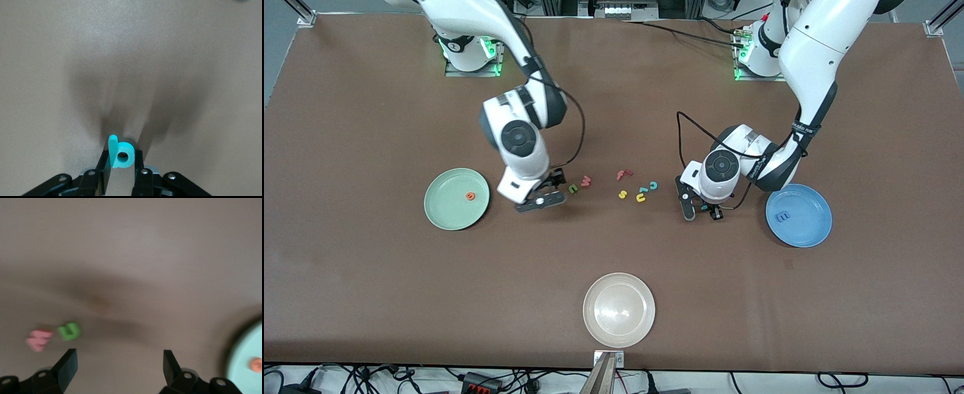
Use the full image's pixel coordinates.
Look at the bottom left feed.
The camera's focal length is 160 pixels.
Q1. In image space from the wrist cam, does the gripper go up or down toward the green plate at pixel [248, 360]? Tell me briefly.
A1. Down from the camera's view.

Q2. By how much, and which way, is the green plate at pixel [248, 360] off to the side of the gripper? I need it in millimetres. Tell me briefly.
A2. 210 millimetres to the right, roughly.

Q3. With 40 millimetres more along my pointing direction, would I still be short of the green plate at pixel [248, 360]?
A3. yes

